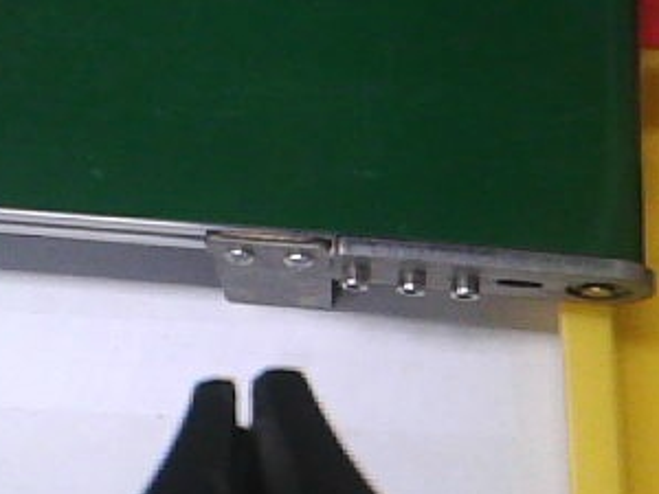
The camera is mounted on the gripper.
### Measure the spot at pixel (422, 448) to the spot at pixel (596, 200), straight line.
[1] 182 millimetres
[2] 341 millimetres
[3] 97 millimetres
[4] 638 millimetres
3

### Does the spot at pixel (596, 200) sit beyond the 100 millimetres mark from the camera?
[1] No
[2] Yes
2

### Camera distance of the spot at pixel (352, 141)?
[1] 284 millimetres
[2] 183 millimetres
1

### From this vantage point, how far off is the spot at pixel (422, 448)?
[1] 175 millimetres
[2] 632 millimetres
[3] 333 millimetres
3

